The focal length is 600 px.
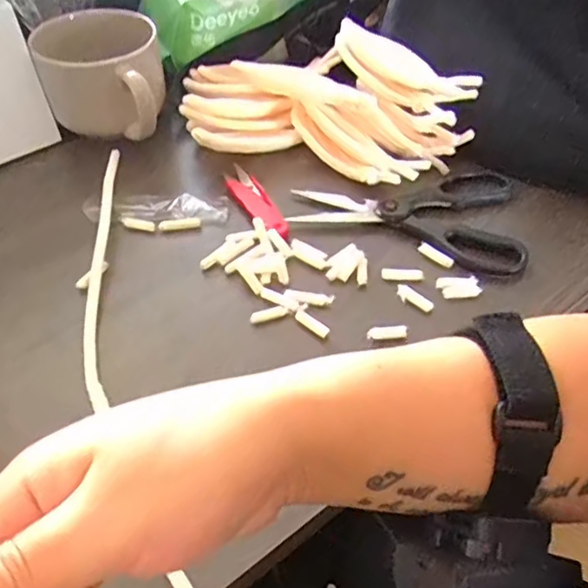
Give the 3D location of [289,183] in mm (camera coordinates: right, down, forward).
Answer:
(-4, -95, 512)

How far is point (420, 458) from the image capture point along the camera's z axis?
0.22m

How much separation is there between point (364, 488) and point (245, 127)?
0.40 metres

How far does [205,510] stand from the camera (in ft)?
0.58

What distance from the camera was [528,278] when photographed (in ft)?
1.49

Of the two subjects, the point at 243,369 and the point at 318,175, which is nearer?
the point at 243,369

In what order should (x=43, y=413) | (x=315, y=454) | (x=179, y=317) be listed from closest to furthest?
(x=315, y=454) < (x=43, y=413) < (x=179, y=317)

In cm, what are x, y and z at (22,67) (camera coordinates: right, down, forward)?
(-23.2, -19.4, 51.3)

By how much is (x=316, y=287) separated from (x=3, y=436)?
0.741 ft

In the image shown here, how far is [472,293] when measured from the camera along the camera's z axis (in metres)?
0.43

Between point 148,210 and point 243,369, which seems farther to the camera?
point 148,210

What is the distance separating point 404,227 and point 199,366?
7.64 inches

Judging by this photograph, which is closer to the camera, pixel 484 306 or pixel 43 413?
pixel 43 413

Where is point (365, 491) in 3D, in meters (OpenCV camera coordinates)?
(0.027, 0.074, 0.226)

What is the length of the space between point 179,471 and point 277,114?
1.421 feet

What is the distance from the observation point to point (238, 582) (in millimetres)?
309

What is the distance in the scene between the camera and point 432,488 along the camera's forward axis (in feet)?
0.74

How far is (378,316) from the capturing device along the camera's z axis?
414mm

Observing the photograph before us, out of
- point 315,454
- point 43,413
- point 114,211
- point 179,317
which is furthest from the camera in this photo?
point 114,211

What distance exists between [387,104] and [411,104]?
2.3 cm

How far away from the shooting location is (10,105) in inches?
20.61

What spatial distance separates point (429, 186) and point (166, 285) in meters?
0.23

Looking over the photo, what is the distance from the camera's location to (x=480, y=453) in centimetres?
22.6
